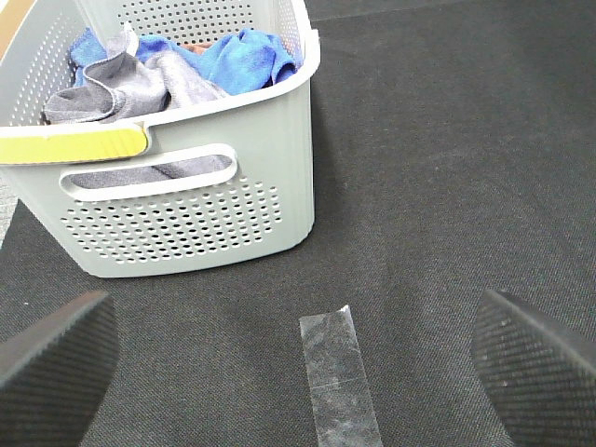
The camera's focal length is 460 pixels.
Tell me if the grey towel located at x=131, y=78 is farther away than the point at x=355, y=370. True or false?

True

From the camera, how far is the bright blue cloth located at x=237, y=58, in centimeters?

The bright blue cloth located at x=237, y=58 sits 50.7 cm from the camera.

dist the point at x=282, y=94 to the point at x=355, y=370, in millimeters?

The real-world distance between the point at x=282, y=94 and the point at x=355, y=370 is approximately 219 mm.

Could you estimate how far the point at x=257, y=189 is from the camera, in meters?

From where the picture was taken, the point at x=257, y=189 is about 0.356 m away.

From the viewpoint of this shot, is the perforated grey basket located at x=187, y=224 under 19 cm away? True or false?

False

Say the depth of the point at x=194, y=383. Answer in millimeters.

The depth of the point at x=194, y=383 is 366 mm.

